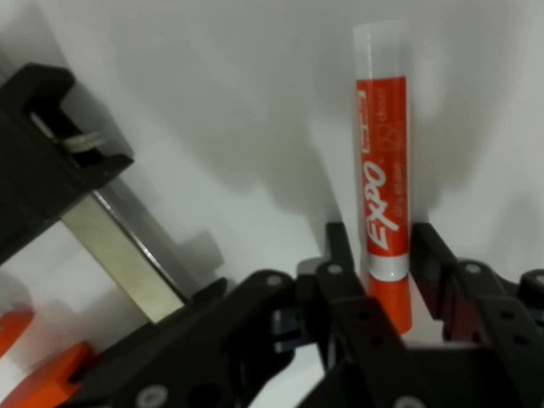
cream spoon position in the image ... Cream spoon not found.
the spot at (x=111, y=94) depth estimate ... 6.1 inches.
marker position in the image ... (x=385, y=170)
